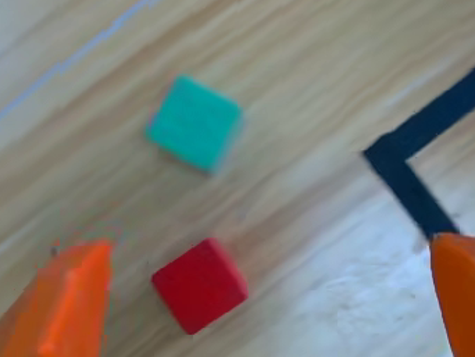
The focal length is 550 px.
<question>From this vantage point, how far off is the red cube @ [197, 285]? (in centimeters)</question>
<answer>~29.9 centimeters</answer>
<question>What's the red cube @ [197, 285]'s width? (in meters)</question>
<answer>~0.043 meters</answer>
